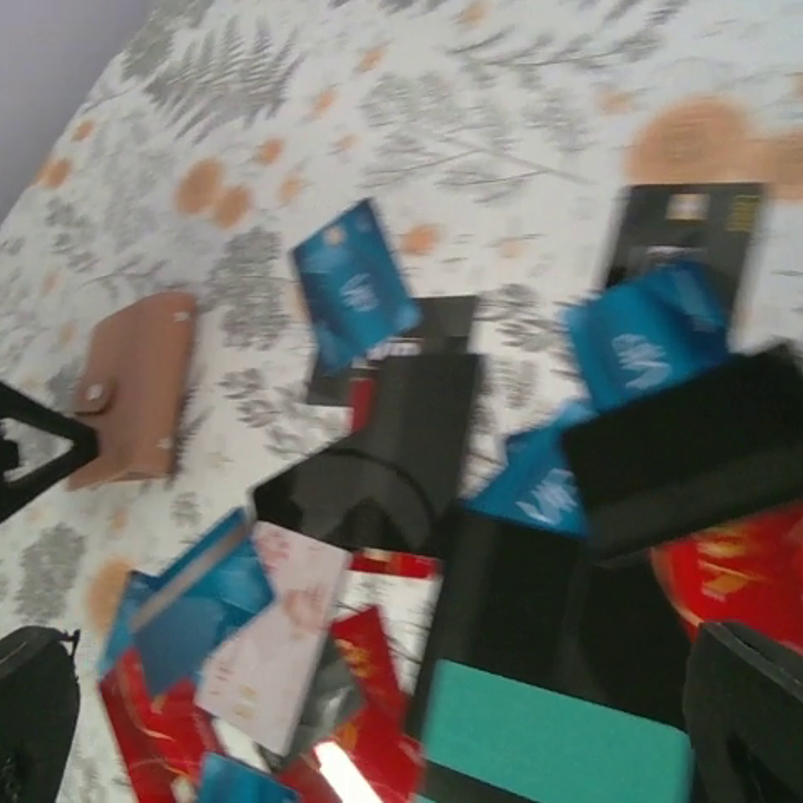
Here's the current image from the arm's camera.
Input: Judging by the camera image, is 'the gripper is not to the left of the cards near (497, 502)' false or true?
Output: False.
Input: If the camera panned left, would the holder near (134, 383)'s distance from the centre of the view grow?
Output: No.
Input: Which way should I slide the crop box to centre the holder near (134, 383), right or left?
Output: Left.
